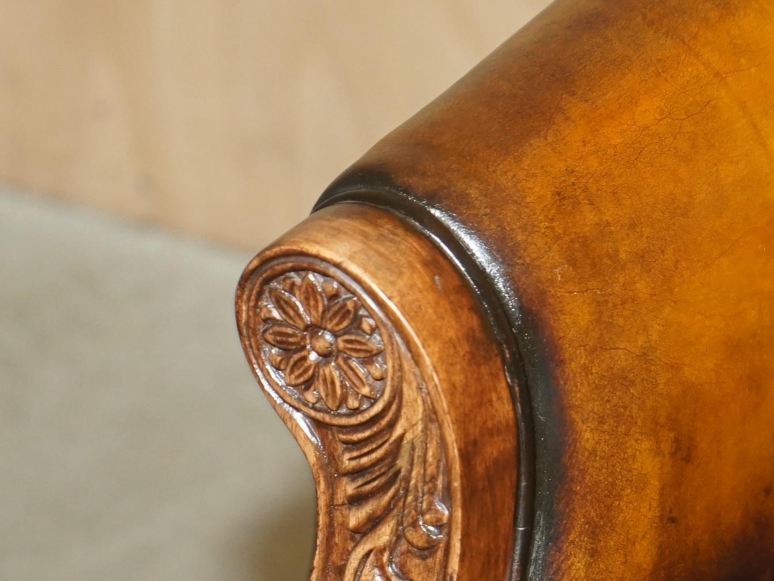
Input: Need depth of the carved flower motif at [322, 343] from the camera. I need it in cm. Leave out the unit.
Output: 84.6
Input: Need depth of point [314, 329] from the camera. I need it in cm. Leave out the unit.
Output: 84.7
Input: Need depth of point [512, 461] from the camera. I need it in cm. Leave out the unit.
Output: 85.3
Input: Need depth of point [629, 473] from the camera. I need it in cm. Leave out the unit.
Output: 88.3
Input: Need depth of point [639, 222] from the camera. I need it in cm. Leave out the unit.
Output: 88.0
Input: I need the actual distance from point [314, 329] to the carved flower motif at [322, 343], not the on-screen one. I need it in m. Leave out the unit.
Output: 0.005
